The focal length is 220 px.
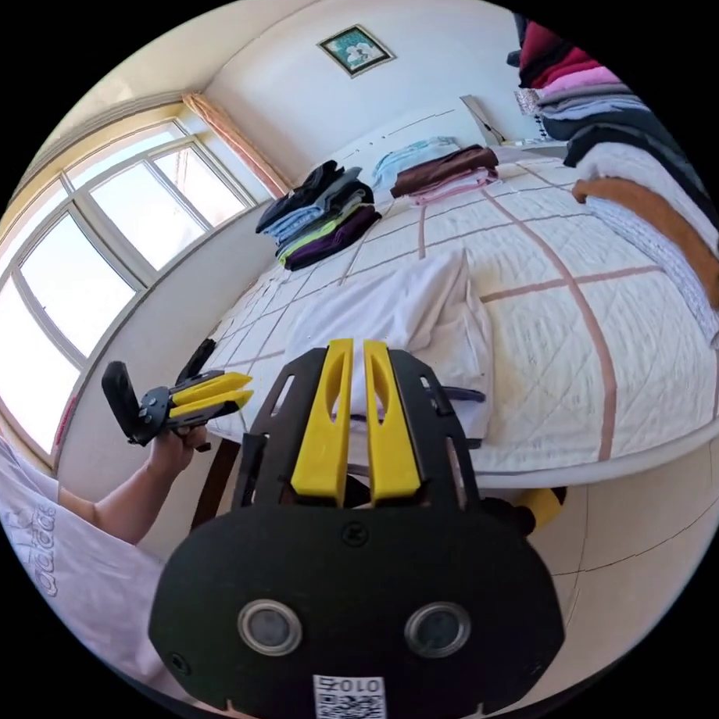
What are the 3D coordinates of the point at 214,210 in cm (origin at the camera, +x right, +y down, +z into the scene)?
(-131.6, -137.5, 147.6)

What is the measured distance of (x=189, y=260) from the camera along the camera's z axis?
1.12 m

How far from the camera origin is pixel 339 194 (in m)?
0.61

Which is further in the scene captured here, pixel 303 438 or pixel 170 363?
pixel 170 363

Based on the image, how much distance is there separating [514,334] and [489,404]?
0.07 metres

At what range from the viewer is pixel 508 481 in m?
0.18

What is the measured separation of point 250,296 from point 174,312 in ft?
1.76

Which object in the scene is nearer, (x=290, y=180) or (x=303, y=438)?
(x=303, y=438)

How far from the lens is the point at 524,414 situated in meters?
0.15

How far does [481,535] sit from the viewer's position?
0.04 m

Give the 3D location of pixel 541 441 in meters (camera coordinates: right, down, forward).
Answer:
(0.153, 0.067, 0.138)

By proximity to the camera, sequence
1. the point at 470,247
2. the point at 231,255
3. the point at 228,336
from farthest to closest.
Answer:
the point at 231,255 > the point at 228,336 > the point at 470,247

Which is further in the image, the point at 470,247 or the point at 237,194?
the point at 237,194

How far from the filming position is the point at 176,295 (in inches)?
41.09

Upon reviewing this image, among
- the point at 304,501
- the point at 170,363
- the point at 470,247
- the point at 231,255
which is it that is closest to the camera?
the point at 304,501

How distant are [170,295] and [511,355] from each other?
1595mm

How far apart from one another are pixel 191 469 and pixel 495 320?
1.58 metres

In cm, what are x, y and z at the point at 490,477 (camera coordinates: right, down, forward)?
(14.0, 12.4, 18.7)

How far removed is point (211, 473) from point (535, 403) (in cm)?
160.8

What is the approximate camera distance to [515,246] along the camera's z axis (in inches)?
9.19

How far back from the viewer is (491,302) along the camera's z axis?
0.20 meters

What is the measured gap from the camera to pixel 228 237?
1.35m

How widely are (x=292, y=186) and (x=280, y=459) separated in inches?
95.98
